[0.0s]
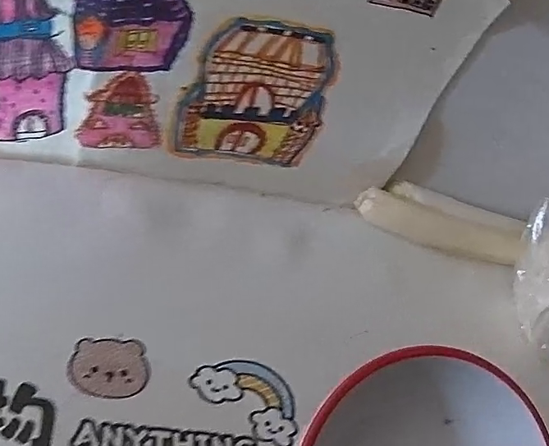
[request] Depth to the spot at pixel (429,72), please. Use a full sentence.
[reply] Measured from the camera, the spot at pixel (429,72) is 34.1 cm away.
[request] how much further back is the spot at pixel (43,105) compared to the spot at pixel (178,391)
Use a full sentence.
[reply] Behind the spot at pixel (178,391), at a greater camera distance, sits the spot at pixel (43,105), by 4.8 cm.
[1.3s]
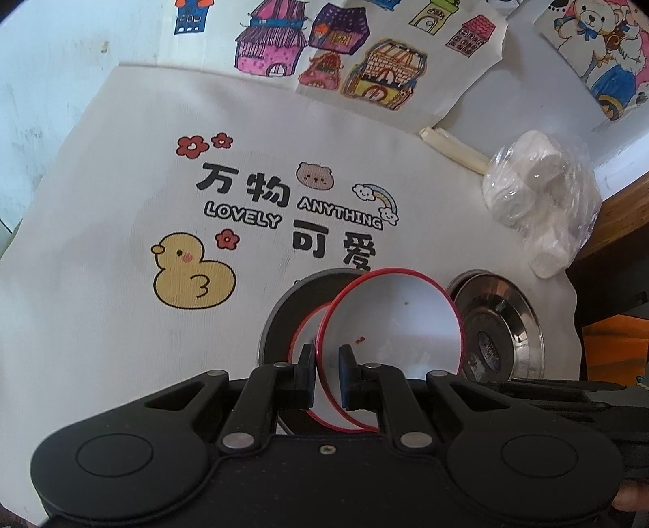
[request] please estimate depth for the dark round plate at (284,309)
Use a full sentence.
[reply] The dark round plate at (284,309) appears at a camera distance of 17.4 cm.
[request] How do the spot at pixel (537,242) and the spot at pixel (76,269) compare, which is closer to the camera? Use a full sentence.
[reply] Between the spot at pixel (537,242) and the spot at pixel (76,269), the one that comes first in depth is the spot at pixel (76,269).
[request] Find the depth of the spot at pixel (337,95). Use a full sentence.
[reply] The range from the camera to the spot at pixel (337,95) is 33.8 cm.
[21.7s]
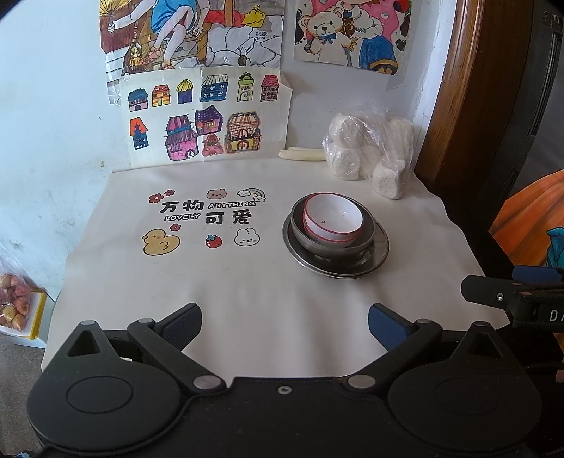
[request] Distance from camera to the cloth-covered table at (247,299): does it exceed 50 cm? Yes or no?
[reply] no
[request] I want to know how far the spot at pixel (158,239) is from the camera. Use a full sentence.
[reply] The camera sees the spot at pixel (158,239) at a depth of 41.1 cm.
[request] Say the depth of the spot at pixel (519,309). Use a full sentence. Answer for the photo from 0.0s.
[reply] The distance between the lens and the spot at pixel (519,309) is 38.3 cm.
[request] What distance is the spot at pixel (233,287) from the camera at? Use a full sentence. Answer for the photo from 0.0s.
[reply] The spot at pixel (233,287) has a depth from the camera of 34.0 cm.
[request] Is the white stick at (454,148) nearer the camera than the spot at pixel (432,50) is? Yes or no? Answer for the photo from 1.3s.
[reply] no
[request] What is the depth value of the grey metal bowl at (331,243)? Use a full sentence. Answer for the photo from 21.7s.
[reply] Seen from the camera, the grey metal bowl at (331,243) lies at a depth of 35.5 cm.
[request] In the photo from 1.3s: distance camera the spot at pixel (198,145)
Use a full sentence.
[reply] Along the camera's viewing axis, the spot at pixel (198,145) is 25.4 cm out.
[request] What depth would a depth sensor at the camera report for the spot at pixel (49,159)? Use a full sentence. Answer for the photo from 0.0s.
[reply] The spot at pixel (49,159) lies at roughly 36.3 cm from the camera.
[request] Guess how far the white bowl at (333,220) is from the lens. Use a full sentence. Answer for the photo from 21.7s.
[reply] Seen from the camera, the white bowl at (333,220) lies at a depth of 37.7 cm.
